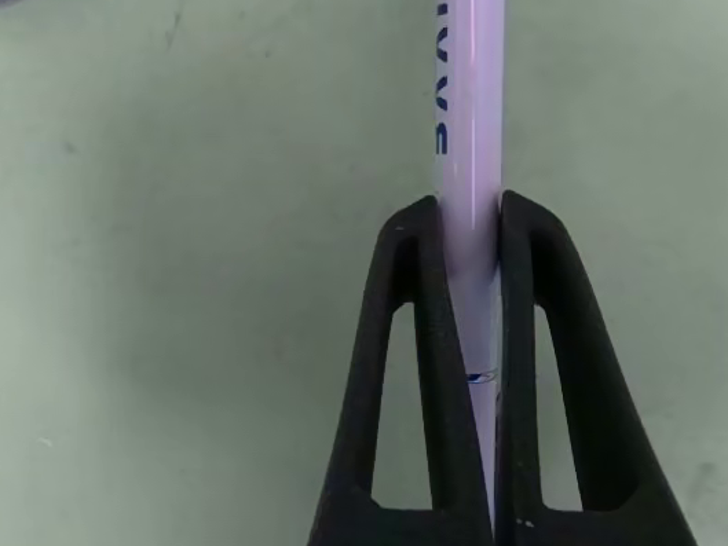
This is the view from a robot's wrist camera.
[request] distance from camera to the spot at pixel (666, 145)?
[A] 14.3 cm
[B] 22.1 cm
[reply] A
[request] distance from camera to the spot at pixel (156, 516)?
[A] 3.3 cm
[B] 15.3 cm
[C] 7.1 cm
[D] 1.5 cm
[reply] B
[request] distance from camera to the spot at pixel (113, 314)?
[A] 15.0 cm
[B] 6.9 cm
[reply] A
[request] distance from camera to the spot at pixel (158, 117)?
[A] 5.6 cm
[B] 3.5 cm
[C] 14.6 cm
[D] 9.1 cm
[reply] C
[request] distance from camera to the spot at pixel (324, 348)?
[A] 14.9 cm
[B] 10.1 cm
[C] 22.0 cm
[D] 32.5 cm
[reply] A
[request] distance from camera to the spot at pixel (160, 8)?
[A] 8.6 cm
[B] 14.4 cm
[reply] B
